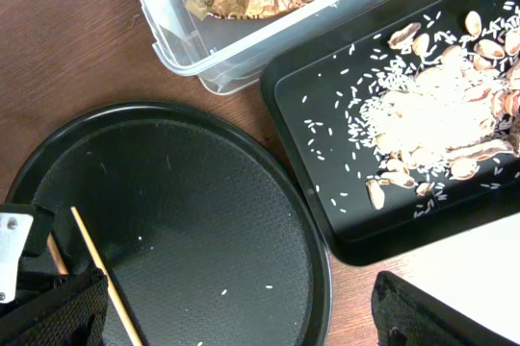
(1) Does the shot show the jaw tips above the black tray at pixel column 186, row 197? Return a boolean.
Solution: False.
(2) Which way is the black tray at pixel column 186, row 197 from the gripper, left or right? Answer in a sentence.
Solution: It's left for the black tray at pixel column 186, row 197.
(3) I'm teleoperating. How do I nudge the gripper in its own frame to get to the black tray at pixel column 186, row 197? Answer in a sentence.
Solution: Move the gripper 5.3 centimeters to the left, 8.3 centimeters down and 20.5 centimeters forward.
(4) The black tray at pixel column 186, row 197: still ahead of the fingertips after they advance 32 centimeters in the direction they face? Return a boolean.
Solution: False
